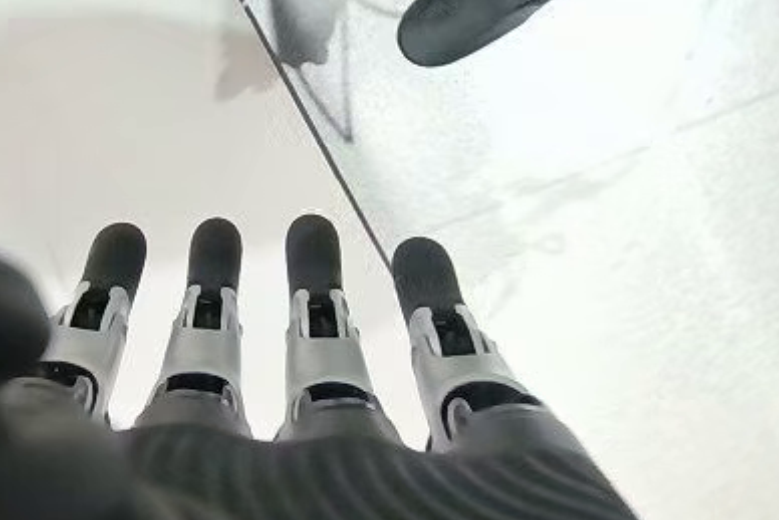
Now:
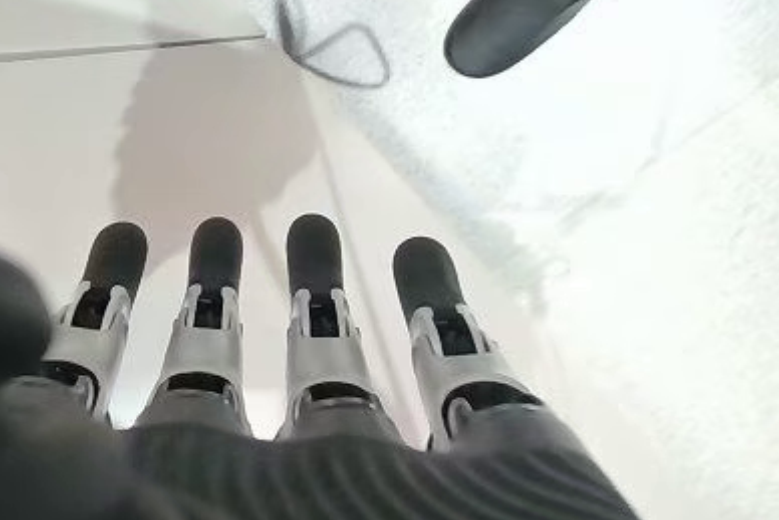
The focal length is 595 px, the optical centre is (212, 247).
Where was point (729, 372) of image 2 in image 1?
[577, 387]
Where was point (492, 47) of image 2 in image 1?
[441, 39]
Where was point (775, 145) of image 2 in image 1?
[671, 192]
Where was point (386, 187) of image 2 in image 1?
[299, 149]
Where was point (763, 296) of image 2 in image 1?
[624, 327]
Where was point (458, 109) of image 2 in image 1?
[397, 89]
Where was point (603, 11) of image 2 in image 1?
[550, 25]
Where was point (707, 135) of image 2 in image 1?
[613, 168]
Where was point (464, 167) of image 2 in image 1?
[390, 147]
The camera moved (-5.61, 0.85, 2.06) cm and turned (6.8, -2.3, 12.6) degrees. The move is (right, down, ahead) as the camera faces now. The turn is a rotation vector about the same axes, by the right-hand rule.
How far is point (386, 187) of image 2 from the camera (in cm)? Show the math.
In image 1: (299, 149)
Lens distortion: small
Corrected for the turn = (299, 149) rotated by (-6.8, 2.3, -12.6) degrees = (306, 201)
Shift in x = 306 − 386 = -80 px
Pixels from centre = 306 − 212 = 94 px
Depth = (focal length × move right − pixels from centre × move ahead) ÷ shift = (595 × (-5.61) − 94 × 2.06) ÷ (-80) = (-3337.95 − 193.64) ÷ (-80) = -3531.59 ÷ (-80) = 44.1 cm
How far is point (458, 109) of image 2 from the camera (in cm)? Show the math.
In image 1: (397, 89)
Lens distortion: small
Corrected for the turn = (397, 89) rotated by (-6.8, 2.3, -12.6) degrees = (387, 122)
Shift in x = 387 − 458 = -71 px
Pixels from centre = 387 − 212 = 175 px
Depth = (focal length × move right − pixels from centre × move ahead) ÷ shift = (595 × (-5.61) − 175 × 2.06) ÷ (-71) = (-3337.95 − 360.5) ÷ (-71) = -3698.45 ÷ (-71) = 52.1 cm
